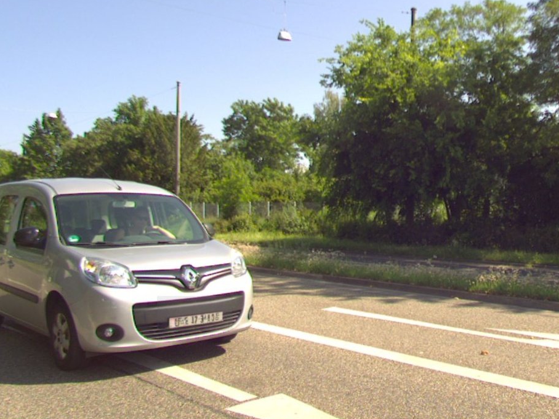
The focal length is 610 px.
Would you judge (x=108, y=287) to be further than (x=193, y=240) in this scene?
No

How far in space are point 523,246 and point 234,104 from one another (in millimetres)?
47531

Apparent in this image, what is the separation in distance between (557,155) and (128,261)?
70.7ft

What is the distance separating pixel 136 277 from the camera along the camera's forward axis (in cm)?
566

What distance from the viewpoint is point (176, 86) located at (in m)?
50.6

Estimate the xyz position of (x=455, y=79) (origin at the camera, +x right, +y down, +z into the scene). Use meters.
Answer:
(5.93, -4.30, 20.10)

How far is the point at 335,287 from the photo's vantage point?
11.3 m

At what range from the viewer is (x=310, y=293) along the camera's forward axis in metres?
10.6

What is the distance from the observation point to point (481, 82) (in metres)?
19.7

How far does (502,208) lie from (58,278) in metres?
22.1

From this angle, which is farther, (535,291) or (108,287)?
(535,291)

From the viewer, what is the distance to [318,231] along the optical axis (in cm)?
3439

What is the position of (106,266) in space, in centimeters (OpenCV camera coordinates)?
(-149, 49, 580)

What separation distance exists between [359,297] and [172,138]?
4483cm

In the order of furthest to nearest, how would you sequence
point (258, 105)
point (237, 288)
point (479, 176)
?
point (258, 105)
point (479, 176)
point (237, 288)

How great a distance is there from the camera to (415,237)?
25176mm

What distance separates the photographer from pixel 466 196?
78.5ft

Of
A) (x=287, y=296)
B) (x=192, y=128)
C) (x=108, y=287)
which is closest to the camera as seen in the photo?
(x=108, y=287)

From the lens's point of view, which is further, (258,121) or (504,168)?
(258,121)

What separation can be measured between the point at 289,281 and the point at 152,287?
22.7ft

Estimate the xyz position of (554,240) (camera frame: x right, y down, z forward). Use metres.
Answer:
(9.58, 1.10, 20.26)

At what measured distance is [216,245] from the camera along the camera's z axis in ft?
21.9

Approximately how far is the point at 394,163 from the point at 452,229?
386 centimetres
